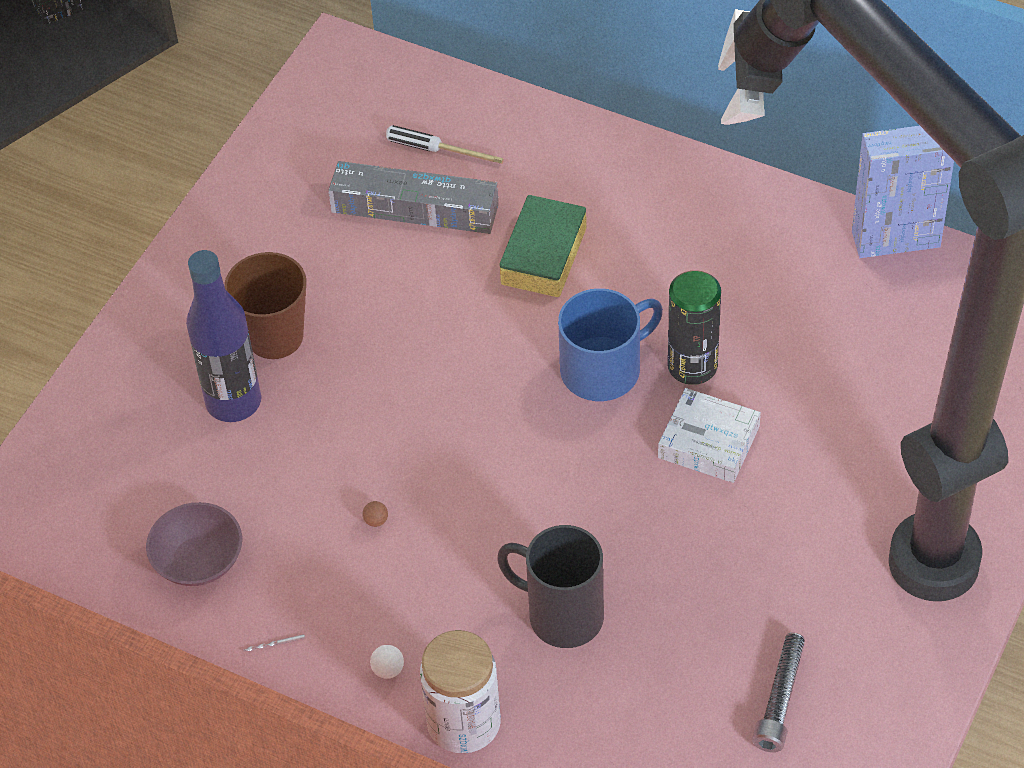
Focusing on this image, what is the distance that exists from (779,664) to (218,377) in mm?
643

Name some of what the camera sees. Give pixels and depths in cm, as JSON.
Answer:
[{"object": "can", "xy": [694, 327], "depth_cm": 255.0}, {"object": "bowl", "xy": [194, 543], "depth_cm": 253.7}]

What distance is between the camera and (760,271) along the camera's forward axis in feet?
8.93

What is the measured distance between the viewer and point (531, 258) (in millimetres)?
2698

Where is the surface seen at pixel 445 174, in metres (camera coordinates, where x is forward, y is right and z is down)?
(2.821, -0.075, -0.236)

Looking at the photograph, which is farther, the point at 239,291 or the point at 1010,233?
the point at 239,291

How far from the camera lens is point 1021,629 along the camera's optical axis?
329.6 centimetres

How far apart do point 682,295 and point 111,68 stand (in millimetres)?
1667

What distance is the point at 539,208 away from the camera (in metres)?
2.74

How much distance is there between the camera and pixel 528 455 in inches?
101.96

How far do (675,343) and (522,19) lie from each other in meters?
0.61

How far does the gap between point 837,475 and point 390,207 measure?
58.6cm

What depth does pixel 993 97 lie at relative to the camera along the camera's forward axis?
108.02 inches

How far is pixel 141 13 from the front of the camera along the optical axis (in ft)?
13.13

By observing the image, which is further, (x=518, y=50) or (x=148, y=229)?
(x=148, y=229)

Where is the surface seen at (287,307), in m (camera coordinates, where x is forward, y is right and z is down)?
(2.601, -0.233, -0.080)

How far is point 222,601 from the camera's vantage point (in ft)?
8.20

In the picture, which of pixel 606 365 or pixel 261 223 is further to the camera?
pixel 261 223
